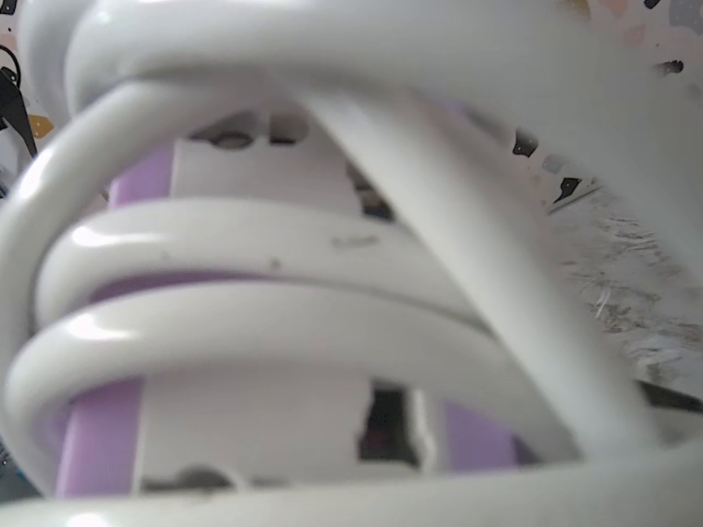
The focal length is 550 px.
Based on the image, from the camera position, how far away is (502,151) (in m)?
0.060

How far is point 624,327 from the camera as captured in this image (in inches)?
21.21

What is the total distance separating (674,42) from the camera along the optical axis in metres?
0.753

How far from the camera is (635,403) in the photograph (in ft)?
0.186

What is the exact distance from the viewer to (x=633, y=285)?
575mm
